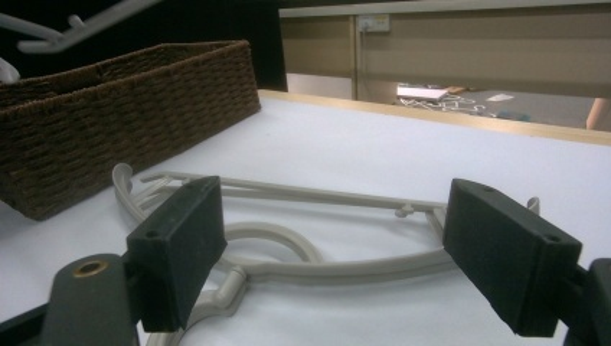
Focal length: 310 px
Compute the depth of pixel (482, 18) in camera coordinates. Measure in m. About 1.310 m from the camera.
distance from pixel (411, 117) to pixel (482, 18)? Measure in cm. It comes to 111.3 cm.
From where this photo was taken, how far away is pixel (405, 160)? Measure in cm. Approximately 38.3 cm.
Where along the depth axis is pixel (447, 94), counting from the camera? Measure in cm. I'd estimate 230.9 cm.
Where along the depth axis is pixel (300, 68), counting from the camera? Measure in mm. 1784 mm.
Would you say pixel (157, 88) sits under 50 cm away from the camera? yes
